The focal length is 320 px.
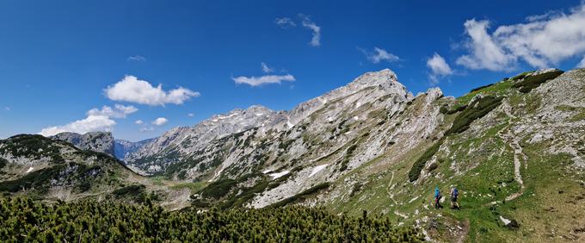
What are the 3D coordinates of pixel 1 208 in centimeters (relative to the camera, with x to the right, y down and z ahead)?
(-2338, 694, 2534)

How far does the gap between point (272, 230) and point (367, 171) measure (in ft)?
158

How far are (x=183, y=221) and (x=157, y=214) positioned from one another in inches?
98.7

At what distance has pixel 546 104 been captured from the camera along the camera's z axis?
48250mm

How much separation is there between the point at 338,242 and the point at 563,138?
31.9 meters

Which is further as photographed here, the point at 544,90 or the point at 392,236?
the point at 544,90

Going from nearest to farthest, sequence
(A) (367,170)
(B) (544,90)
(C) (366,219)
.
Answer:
1. (C) (366,219)
2. (B) (544,90)
3. (A) (367,170)

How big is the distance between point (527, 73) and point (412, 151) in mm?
33718

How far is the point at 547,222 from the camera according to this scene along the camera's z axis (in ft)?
86.5

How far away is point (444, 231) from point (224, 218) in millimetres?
19279

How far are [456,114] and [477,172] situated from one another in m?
39.0

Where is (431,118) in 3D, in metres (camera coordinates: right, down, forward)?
(34.03, -0.74, 77.31)

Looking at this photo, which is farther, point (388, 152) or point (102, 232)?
point (388, 152)

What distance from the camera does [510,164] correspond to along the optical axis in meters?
35.4

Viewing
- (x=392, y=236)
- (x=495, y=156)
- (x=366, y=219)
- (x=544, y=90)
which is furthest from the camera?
(x=544, y=90)

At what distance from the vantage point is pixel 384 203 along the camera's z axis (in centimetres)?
4544

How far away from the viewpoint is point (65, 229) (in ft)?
70.3

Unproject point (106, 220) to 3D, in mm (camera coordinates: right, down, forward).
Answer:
(-14362, 7596, 24344)

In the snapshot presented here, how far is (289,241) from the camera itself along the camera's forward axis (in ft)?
71.3

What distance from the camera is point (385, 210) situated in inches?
1667

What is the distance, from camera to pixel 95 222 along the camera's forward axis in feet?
75.0

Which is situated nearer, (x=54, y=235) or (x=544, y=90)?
(x=54, y=235)

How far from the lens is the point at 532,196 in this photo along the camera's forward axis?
29.7 metres
